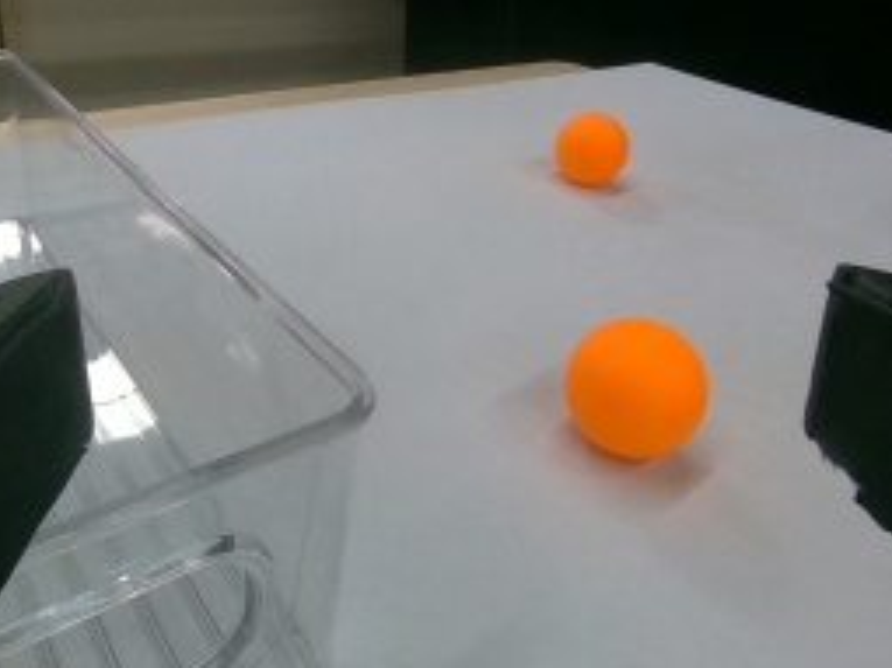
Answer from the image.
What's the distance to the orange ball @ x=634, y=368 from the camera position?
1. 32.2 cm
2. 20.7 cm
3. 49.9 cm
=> 2. 20.7 cm
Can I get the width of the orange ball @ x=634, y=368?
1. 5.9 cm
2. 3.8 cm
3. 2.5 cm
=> 2. 3.8 cm
